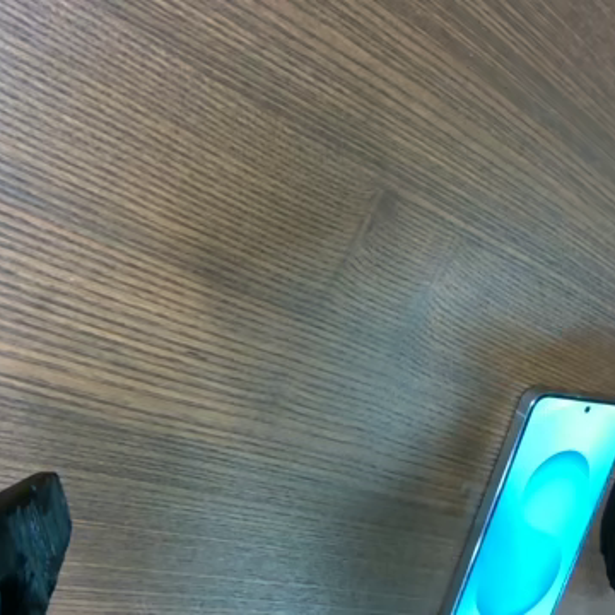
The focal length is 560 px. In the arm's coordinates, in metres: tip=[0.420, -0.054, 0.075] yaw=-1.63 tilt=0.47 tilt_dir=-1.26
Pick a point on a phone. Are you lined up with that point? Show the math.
Phone: pixel (569, 427)
Where the gripper would land: (219, 342)
Gap right in the picture ≈ 0.152 m
Gap up in the picture ≈ -0.060 m
Picture right, in the arm's axes = (cos(yaw), sin(yaw)) = (cos(-1.63), sin(-1.63)) = (-0.059, -0.998)
Picture up, in the arm's axes = (-sin(yaw), cos(yaw)) = (0.998, -0.059)
Move = gap right × picture right + gap up × picture up = 0.152 × (-0.059, -0.998) + (-0.060) × (0.998, -0.059) = (-0.069, -0.148) m
New position = tip + move = (0.420, -0.054) + (-0.069, -0.148) = (0.351, -0.202) m
Length of the move = √((-0.069)² + (-0.148)²) = 0.163 m
Lined up (within 0.02 m)? 0.163 ≥ 0.02, so no
